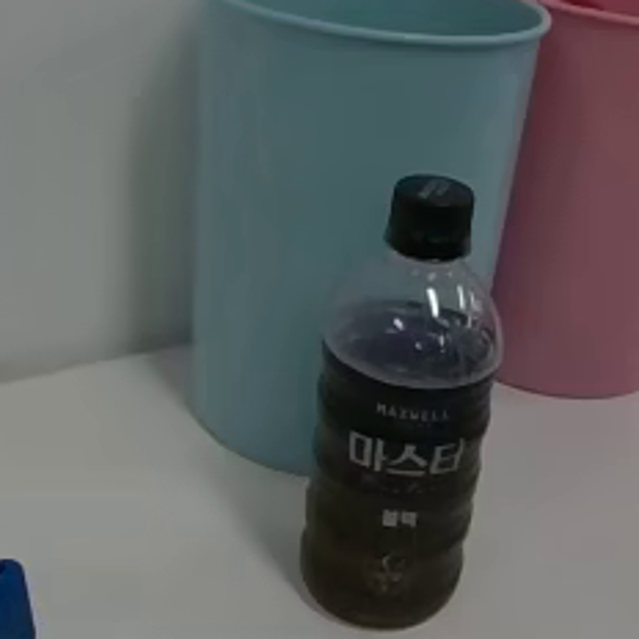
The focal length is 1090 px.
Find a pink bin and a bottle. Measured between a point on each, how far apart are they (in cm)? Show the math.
Pink bin: pixel (629, 117), depth ≈ 55.2 cm
Bottle: pixel (409, 367), depth ≈ 39.2 cm
Gap across the image ≈ 15.7 cm
Depth gap = 55.2 - 39.2 = 16.0 cm
Total distance = √(gap across the image² + depth gap²) = √(15.7² + 16.0²) = 22.4 cm
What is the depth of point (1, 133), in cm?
51.9
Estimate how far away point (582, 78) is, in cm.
54.3
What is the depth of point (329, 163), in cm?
45.7
